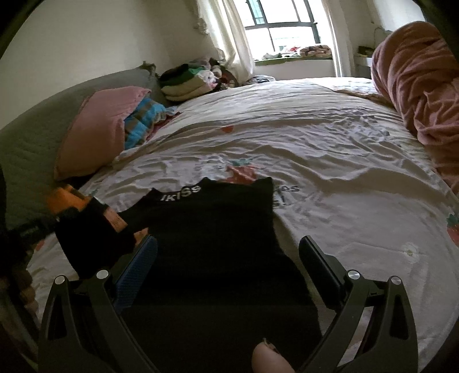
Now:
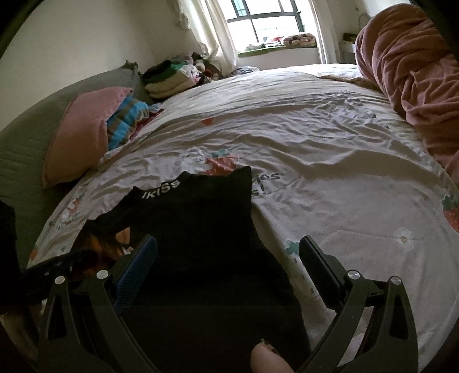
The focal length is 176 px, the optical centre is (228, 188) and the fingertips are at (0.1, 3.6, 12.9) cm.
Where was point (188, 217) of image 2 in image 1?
[209, 223]
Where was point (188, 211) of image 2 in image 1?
[209, 217]
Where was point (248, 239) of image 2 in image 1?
[269, 246]
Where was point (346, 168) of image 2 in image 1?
[361, 185]
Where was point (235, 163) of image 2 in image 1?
[256, 173]
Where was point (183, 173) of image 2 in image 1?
[204, 179]
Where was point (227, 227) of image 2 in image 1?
[250, 234]
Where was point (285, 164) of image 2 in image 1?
[304, 177]
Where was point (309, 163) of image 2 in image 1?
[327, 177]
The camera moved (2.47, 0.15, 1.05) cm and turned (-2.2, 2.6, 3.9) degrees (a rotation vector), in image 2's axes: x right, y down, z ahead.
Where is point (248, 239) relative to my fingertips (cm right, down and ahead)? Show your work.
Match in image 1: (269, 246)
Lens distortion: too large to triangulate
Depth ≈ 20.7 cm
Right of the camera ≈ 2.4 cm
Down from the camera ≈ 6.2 cm
Offset = (right, down, depth) − fingertips = (2.4, 6.2, 20.7) − (0.1, 3.6, 12.9) = (2.3, 2.6, 7.8) cm
Would the fingertips close on that exact spot? no
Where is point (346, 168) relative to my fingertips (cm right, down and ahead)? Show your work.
Match in image 1: (361, 185)
Lens distortion: too large to triangulate
Depth ≈ 24.2 cm
Right of the camera ≈ 19.6 cm
Down from the camera ≈ -3.2 cm
Offset = (right, down, depth) − fingertips = (19.6, -3.2, 24.2) − (0.1, 3.6, 12.9) = (19.5, -6.8, 11.3) cm
Would the fingertips close on that exact spot? no
